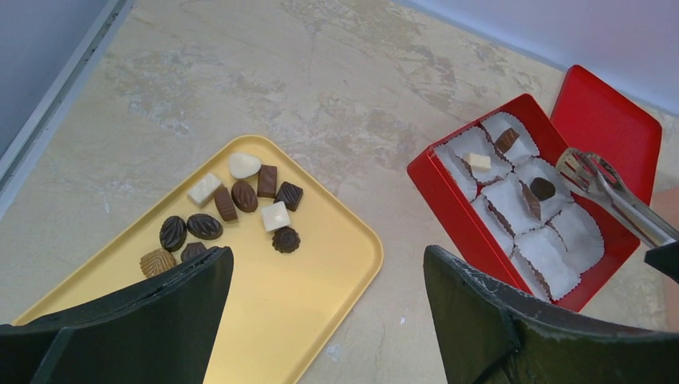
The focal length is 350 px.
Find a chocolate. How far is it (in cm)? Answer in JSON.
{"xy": [203, 226], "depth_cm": 34.5}
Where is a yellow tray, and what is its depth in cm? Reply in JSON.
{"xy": [298, 290], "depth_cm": 36.2}
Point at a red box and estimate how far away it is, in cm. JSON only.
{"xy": [607, 127], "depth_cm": 58.6}
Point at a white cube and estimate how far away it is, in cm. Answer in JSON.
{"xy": [275, 212], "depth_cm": 36.6}
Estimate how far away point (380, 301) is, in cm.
38.5
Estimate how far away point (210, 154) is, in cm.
38.8
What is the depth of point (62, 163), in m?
0.343
